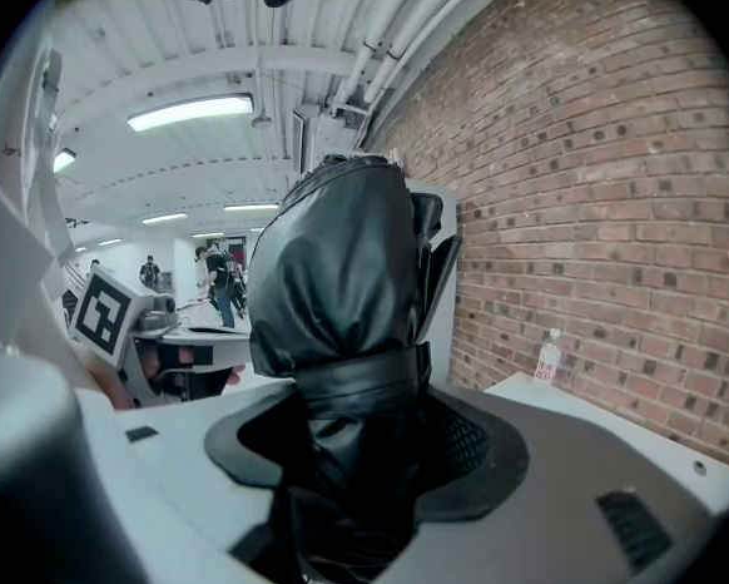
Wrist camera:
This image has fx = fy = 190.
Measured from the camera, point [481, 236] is 29 inches away.
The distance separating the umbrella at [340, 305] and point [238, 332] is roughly 7 inches.
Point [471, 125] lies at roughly 25 inches from the camera.
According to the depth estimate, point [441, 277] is 4 inches from the camera.
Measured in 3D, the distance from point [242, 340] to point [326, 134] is 86 inches.
